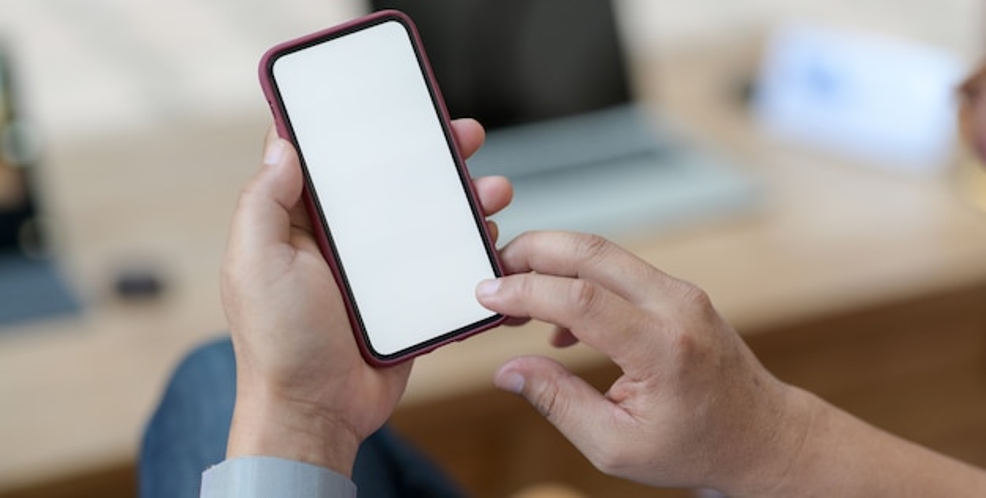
From this vantage point, how far off is the smartphone?
The smartphone sits 846 mm from the camera.
distance the surface at 465,320 and the red phone case at 314,208
The 3D distance between the surface at 465,320 and the red phone case at 314,208 comes to 82 mm.
What's the distance from my viewpoint to the red phone case?
Seen from the camera, the red phone case lies at a depth of 828 mm.
Guess how far the surface at 271,218 is from the lens.
In this image, the depth of the surface at 271,218 is roughly 789 mm.
